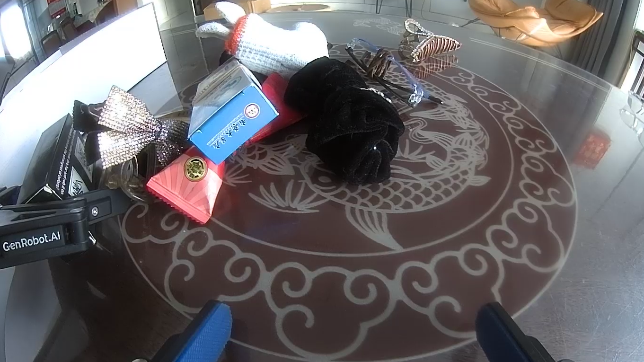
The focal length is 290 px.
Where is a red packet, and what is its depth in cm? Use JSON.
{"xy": [189, 183], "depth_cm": 14.2}
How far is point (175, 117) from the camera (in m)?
0.212
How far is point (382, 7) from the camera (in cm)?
206.2
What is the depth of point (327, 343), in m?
0.111
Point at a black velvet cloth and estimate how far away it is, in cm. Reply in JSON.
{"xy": [355, 130], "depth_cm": 14.3}
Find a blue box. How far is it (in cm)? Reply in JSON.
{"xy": [232, 109], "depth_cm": 11.9}
